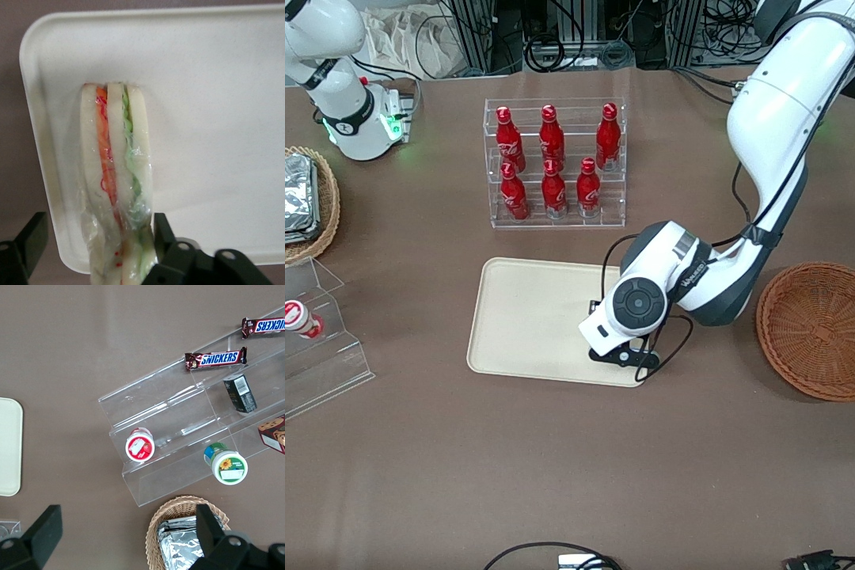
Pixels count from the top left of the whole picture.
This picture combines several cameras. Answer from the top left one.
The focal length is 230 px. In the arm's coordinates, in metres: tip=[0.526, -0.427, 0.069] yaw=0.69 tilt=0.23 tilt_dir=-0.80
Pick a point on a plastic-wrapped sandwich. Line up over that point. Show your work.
Plastic-wrapped sandwich: pixel (116, 178)
Going straight down, the gripper lands at: (101, 219)
Offset right in the image ≈ 0.010 m
Offset up in the image ≈ 0.034 m
Image right, in the arm's axes = (cos(yaw), sin(yaw)) = (cos(0.69), sin(0.69)) = (0.771, 0.637)
Image up, in the arm's axes = (-sin(yaw), cos(yaw)) = (-0.637, 0.771)
Move = offset right * image right + offset up * image up = 0.010 * (0.771, 0.637) + 0.034 * (-0.637, 0.771) = (-0.014, 0.033) m
New position = tip + move = (0.526, -0.427) + (-0.014, 0.033) = (0.512, -0.394) m
Distance to move = sqrt((-0.014)^2 + 0.033^2) = 0.036 m
Lined up before moving (within 0.02 m)? 0.036 >= 0.02, so no
